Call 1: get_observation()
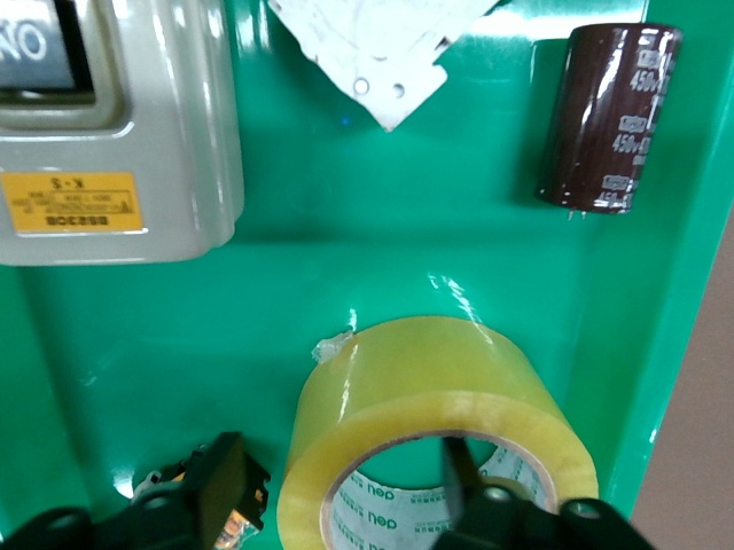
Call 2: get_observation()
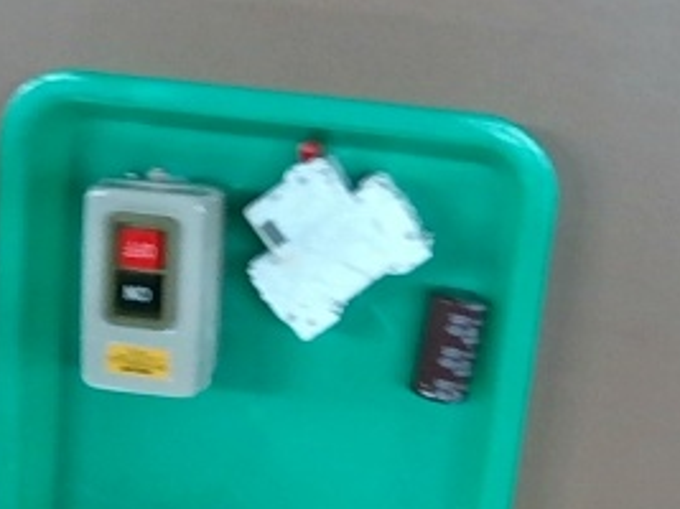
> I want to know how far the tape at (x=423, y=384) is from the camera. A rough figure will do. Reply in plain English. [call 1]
The depth at the tape at (x=423, y=384) is 14 cm.
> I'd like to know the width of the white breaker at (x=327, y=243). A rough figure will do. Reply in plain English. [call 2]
A grasp on the white breaker at (x=327, y=243) requires a jaw opening of about 8 cm.
